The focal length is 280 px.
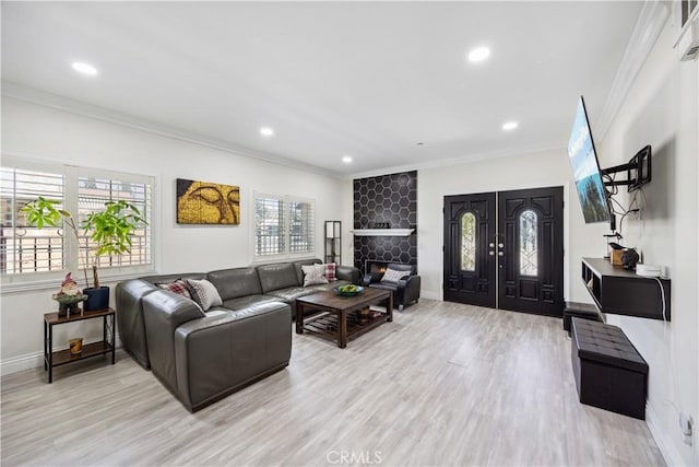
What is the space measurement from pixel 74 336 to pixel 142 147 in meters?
2.21

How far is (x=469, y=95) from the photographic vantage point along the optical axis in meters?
2.82

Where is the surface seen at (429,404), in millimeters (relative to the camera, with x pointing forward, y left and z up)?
(2193, -620, -1315)

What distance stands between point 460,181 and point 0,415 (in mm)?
5970

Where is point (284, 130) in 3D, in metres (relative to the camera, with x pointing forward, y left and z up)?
(3.79, 0.87, 1.37)

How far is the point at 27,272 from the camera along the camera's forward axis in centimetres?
269

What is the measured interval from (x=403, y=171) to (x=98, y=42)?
481 cm

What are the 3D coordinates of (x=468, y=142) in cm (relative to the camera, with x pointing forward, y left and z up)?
(432, -180, 138)

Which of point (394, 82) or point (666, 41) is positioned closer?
point (666, 41)

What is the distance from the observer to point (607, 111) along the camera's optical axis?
10.1ft

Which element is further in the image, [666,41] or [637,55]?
[637,55]

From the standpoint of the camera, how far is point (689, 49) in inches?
51.5

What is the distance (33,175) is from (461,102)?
14.1 feet

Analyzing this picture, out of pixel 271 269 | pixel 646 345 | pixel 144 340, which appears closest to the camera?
pixel 646 345

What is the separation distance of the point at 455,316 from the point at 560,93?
124 inches

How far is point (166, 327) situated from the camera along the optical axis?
218 cm

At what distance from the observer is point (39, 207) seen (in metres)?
2.47

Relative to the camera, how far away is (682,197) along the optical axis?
1531mm

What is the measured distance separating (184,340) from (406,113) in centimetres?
308

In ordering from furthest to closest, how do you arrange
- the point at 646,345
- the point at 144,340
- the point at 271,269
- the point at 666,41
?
the point at 271,269 > the point at 144,340 > the point at 646,345 > the point at 666,41

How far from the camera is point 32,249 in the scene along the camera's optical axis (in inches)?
107

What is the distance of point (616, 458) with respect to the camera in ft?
5.45

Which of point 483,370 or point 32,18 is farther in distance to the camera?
point 483,370
